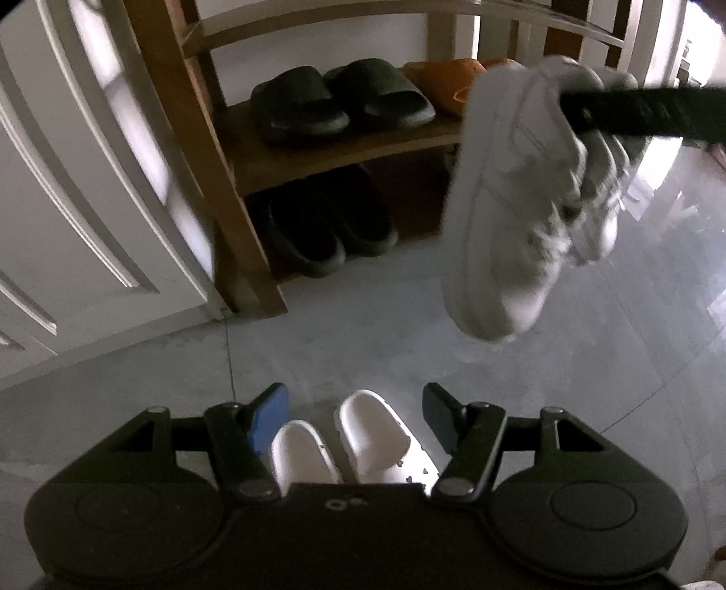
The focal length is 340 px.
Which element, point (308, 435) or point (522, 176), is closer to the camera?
point (522, 176)

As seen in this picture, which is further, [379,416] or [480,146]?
[379,416]

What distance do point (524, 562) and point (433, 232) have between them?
555 mm

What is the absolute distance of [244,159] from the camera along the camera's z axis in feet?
1.243

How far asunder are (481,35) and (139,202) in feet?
2.636

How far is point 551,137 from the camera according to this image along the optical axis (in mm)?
101

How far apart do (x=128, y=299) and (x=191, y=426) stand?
48.5 cm

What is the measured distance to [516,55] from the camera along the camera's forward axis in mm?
533

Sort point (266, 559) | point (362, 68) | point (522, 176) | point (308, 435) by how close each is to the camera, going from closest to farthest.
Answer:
point (266, 559), point (522, 176), point (362, 68), point (308, 435)

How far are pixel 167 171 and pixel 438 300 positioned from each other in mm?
491

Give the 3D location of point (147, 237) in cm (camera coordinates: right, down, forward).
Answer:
(-28.7, -9.2, 37.0)

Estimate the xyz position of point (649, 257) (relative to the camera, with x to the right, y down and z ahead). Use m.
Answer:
(0.723, -0.126, 0.613)

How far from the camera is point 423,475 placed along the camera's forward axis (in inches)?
15.26

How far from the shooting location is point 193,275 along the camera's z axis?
1.570 ft

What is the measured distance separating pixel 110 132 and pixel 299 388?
45.6 cm

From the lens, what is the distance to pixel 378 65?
367 mm

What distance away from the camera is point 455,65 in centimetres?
39.3

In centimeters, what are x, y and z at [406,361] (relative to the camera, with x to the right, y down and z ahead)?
(6.8, 8.9, 53.6)

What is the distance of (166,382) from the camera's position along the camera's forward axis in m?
0.534

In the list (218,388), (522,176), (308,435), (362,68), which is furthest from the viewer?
(218,388)

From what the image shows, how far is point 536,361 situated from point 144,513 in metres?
0.583

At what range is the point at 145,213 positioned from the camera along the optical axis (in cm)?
34.6
